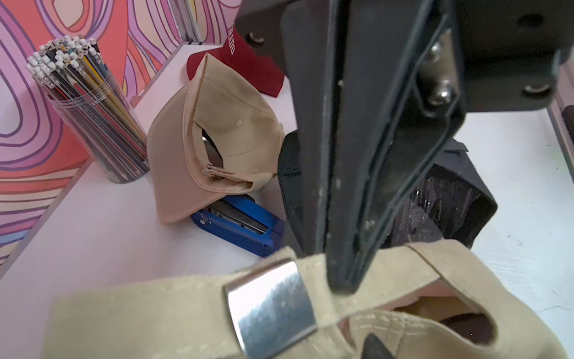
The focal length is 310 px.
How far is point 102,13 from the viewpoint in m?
0.538

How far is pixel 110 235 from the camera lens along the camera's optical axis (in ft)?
1.375

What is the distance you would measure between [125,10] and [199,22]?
21.3 centimetres

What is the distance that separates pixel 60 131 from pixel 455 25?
580 millimetres

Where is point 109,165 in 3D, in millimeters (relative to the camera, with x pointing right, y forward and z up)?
(-265, 444, 20)

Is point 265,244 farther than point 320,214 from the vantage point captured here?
Yes

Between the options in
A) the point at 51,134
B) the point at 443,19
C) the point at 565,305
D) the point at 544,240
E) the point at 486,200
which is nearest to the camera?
the point at 443,19

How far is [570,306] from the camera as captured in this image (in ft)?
1.058

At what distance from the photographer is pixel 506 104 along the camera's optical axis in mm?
113

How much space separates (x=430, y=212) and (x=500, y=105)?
25.4cm

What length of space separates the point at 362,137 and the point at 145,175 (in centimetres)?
46.9

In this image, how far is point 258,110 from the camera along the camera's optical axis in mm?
480

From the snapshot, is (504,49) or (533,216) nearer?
(504,49)

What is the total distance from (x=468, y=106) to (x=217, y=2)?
28.93 inches

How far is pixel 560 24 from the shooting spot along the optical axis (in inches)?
3.61

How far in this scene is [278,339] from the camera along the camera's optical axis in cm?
7.3

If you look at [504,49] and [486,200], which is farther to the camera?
[486,200]

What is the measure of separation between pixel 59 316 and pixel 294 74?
0.082 metres

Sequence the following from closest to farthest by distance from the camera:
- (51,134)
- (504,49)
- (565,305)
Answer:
(504,49), (565,305), (51,134)

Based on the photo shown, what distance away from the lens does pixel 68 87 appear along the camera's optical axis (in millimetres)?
346

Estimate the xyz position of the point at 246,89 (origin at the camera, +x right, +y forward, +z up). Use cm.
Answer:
(-6.4, 47.3, 13.1)

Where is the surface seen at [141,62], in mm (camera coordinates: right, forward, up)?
(-316, 645, 236)

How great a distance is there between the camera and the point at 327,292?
3.21 inches
